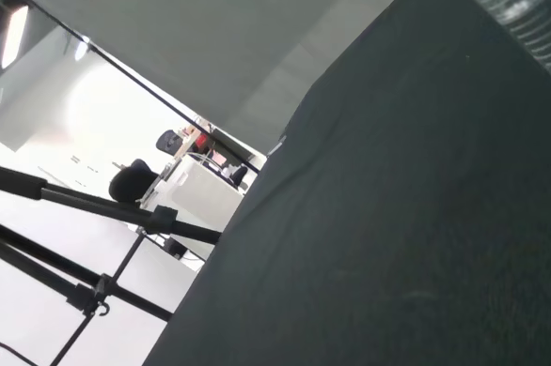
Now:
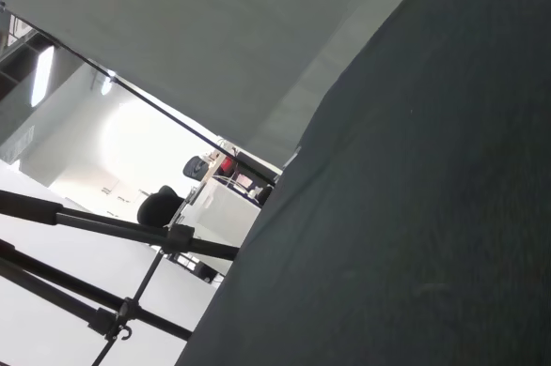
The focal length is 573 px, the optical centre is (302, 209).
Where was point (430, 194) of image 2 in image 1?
[419, 206]
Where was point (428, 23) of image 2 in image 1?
[419, 32]
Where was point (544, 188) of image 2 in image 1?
[524, 216]
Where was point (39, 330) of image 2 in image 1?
[6, 299]
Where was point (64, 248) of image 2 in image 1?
[34, 217]
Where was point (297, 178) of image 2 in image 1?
[283, 169]
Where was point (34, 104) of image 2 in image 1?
[4, 66]
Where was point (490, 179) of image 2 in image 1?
[475, 200]
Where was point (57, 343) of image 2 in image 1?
[24, 312]
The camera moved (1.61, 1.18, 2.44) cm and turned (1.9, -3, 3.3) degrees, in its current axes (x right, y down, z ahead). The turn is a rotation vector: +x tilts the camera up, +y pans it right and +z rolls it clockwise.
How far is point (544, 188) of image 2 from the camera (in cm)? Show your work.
In image 1: (524, 216)
Lens distortion: small
With the camera's turn undone = (524, 216) rotated by (-1.9, 3, -3.3) degrees = (560, 221)
Shift in y = 221 - 188 = 33 px
Pixels from centre = 221 - 209 = 12 px
Depth = (focal length * move down - pixels from centre * move ahead) / shift = (573 * 1.18 - 12 * 2.44) / 33 = (676.14 - 29.28) / 33 = 646.86 / 33 = 19.6 cm
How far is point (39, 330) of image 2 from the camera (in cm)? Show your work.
In image 1: (6, 299)
Lens distortion: small
With the camera's turn undone = (6, 299) rotated by (-1.9, 3, -3.3) degrees = (47, 332)
Shift in x = 47 - 39 = 8 px, too small to triangulate
Depth: about 196.1 cm
